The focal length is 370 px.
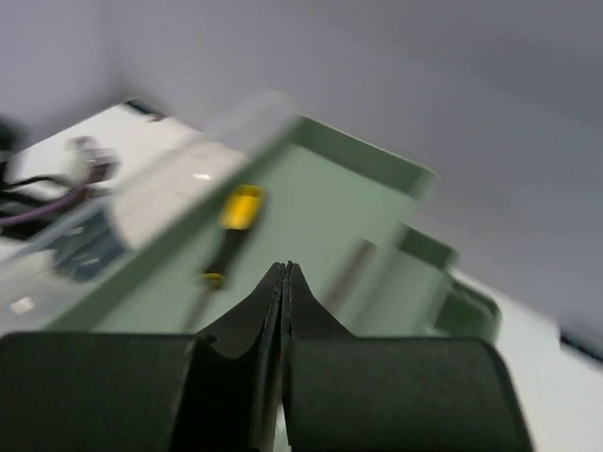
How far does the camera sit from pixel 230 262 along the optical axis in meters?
0.331

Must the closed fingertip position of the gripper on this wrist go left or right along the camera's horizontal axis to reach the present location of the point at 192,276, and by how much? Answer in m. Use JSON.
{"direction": "left", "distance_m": 0.090}

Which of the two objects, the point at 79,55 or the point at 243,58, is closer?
the point at 243,58

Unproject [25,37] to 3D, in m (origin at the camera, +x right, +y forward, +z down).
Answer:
(-0.493, 0.653, -0.348)

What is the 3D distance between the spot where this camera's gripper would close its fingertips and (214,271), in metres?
0.185

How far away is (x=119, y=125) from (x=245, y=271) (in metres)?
0.618

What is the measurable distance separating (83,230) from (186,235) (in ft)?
0.431

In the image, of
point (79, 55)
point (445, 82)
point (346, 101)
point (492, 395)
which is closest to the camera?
point (492, 395)

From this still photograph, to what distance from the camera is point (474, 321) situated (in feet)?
1.559

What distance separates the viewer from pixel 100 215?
0.396m

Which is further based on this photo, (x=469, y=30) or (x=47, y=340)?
(x=469, y=30)

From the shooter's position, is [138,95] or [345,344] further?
[138,95]

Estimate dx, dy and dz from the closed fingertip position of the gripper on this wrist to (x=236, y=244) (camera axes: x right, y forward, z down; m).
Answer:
(-0.054, 0.191, -0.005)

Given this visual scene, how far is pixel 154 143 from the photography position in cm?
75.7

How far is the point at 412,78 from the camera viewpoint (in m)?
0.488

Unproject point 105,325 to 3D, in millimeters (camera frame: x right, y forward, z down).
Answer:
(-155, 289, 74)

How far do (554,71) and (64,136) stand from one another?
32.71 inches

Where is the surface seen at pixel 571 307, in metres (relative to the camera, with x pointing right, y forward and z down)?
(0.415, 0.561, 0.117)

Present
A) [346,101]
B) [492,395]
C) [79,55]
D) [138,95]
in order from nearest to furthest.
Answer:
[492,395], [346,101], [79,55], [138,95]

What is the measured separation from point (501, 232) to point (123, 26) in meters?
0.802

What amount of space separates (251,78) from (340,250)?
418mm

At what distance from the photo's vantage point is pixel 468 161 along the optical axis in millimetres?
513

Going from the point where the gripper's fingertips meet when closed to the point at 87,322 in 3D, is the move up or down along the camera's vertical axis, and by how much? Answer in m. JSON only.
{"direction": "down", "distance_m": 0.053}

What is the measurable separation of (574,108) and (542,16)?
0.350 feet

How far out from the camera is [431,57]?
1.509 feet

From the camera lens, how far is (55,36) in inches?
27.17

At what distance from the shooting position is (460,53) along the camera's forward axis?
0.439 meters
